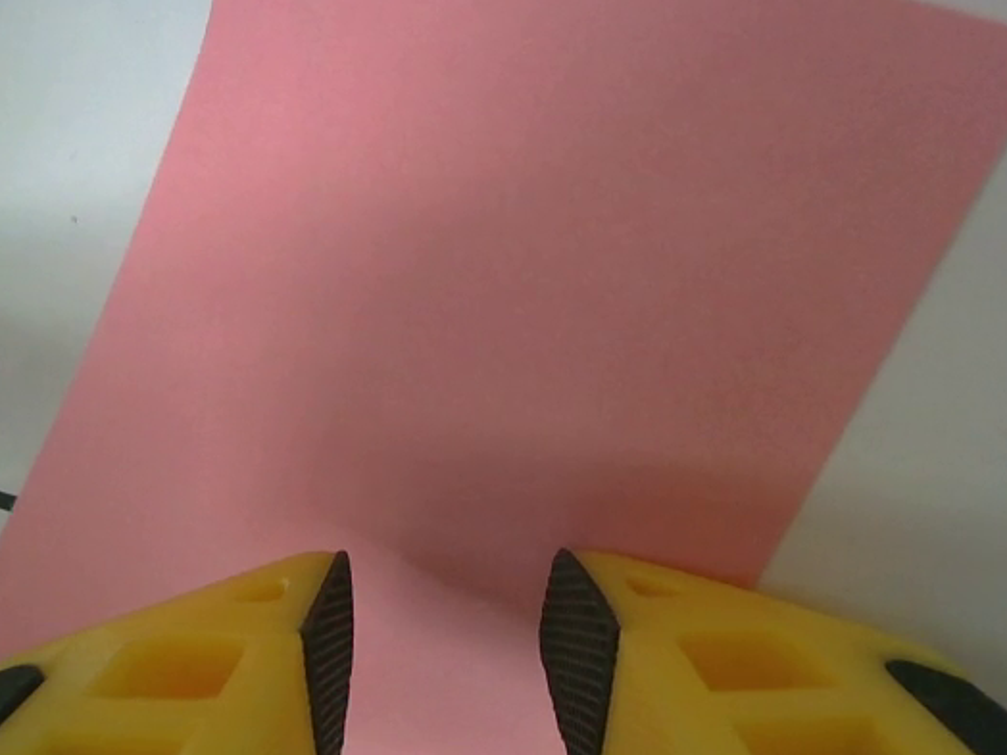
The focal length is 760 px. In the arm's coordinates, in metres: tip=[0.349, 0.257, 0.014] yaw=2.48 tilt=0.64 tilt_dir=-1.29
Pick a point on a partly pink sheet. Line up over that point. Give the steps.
Partly pink sheet: at (548, 223)
Going straight down, the gripper lands at: (480, 571)
Error right in the image ~ 0.010 m
Error up in the image ~ 0.044 m
Image right, in the arm's axes = (cos(yaw), sin(yaw)) = (cos(2.48), sin(2.48)) = (-0.789, 0.614)
Image up, in the arm's axes = (-sin(yaw), cos(yaw)) = (-0.614, -0.789)
Move = error right * image right + error up * image up = 0.010 * (-0.789, 0.614) + 0.044 * (-0.614, -0.789) = (-0.035, -0.029) m
Goal = tip + move = (0.349, 0.257) + (-0.035, -0.029) = (0.314, 0.228) m
Length of the move = sqrt((-0.035)**2 + (-0.029)**2) = 0.045 m
Lined up already (within 0.02 m)? 0.045 >= 0.02, so no
